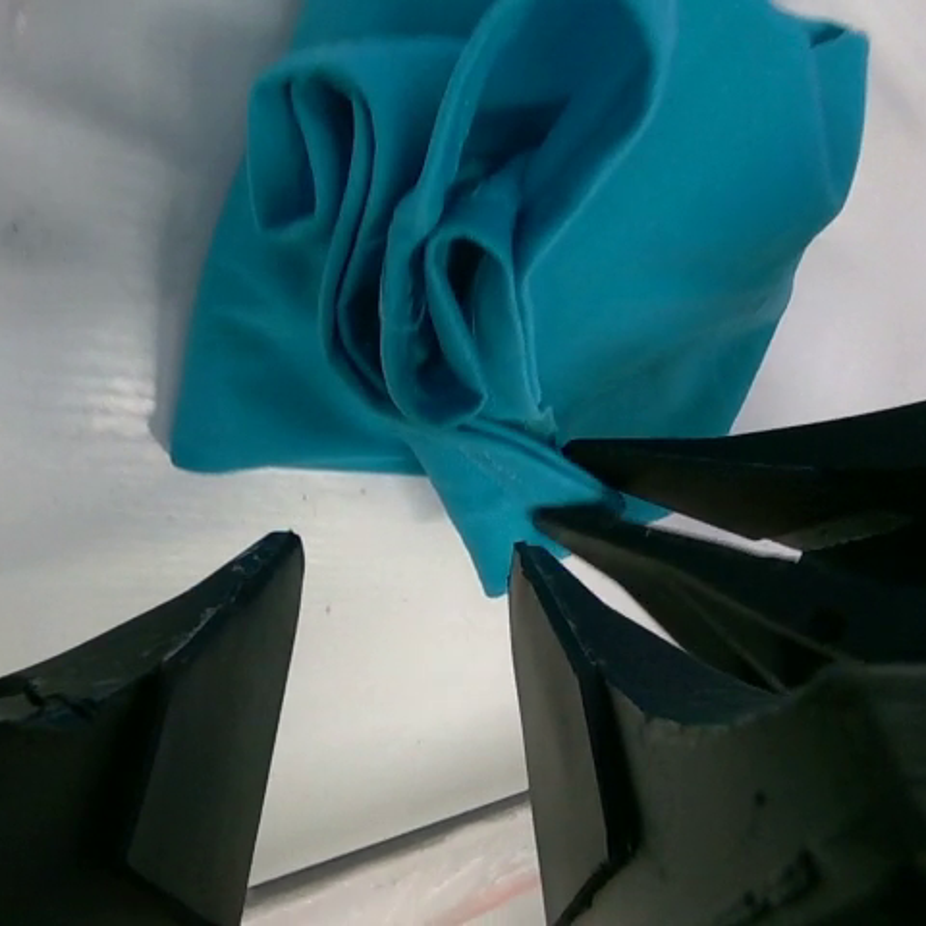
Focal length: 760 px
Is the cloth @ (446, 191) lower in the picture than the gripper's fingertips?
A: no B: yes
A: no
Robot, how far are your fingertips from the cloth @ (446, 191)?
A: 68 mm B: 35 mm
A: 68 mm
